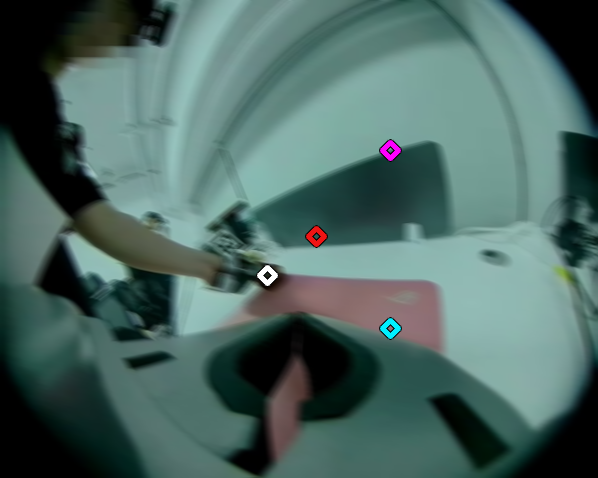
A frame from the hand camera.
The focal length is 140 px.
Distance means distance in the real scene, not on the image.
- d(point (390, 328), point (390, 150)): 62.3 cm
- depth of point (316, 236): 55.3 cm
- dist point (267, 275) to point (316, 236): 24.5 cm
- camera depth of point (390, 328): 17.2 cm
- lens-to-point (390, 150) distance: 45.7 cm
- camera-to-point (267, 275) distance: 41.8 cm
